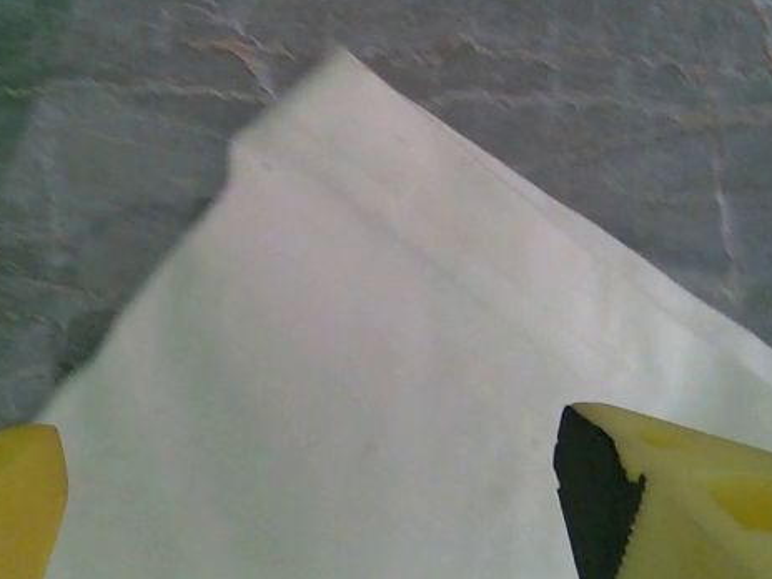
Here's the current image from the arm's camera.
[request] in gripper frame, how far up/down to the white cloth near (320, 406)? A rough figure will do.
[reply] 2 cm down
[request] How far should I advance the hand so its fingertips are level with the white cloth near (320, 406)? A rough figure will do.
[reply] approx. 3 cm
